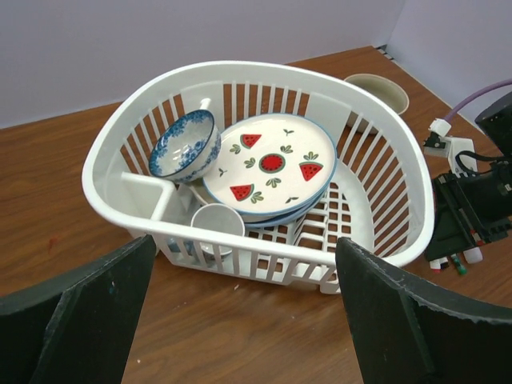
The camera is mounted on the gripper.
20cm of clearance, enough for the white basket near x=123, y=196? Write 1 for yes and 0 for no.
0
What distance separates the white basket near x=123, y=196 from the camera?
40.3cm.
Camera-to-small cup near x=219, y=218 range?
40.6cm.
